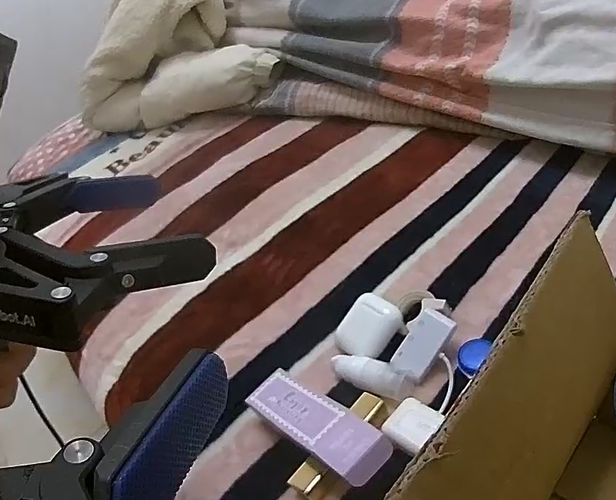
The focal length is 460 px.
**Is it the case that the point at (x=368, y=121) is closer to the camera than the point at (x=599, y=37)?**
no

**Camera-to-point at (x=239, y=391) range?**
35.6 centimetres

**What's the distance to the point at (x=377, y=433) from the camera position?**
25.7 centimetres

**How much farther from the viewer is the point at (x=248, y=304) than the point at (x=135, y=468)?**
34.7 centimetres

**camera to the point at (x=576, y=251) distance pls**
16.2 centimetres

